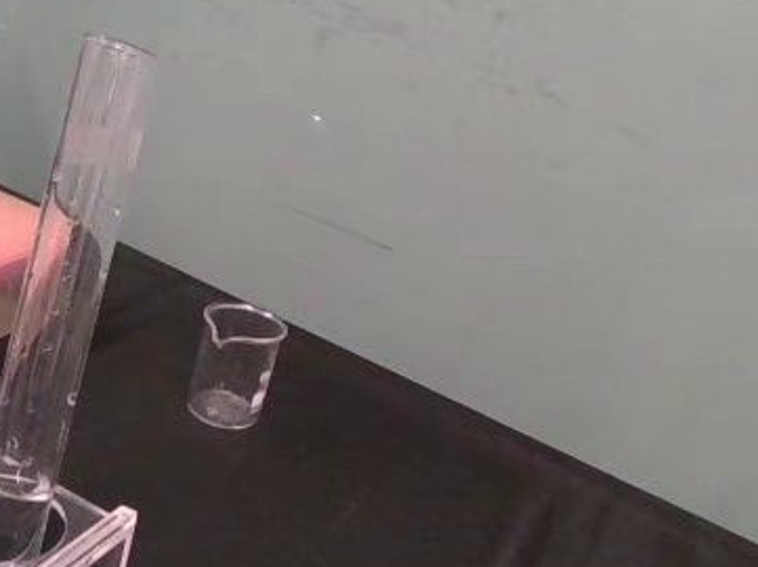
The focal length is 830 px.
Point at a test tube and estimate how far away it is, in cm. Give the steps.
Pixel: (110, 95)
Edges: (22, 294), (95, 312)
Size in the image = √((95 − 22)² + (312 − 294)²) = 75 px
Real size ≈ 1.8 cm
Depth = focal length × real size / size in the image = 830 × 1.8 / 75 = 19.9 cm
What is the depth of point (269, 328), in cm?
39.8
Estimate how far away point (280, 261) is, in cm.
82.3
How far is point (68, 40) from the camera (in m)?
0.817
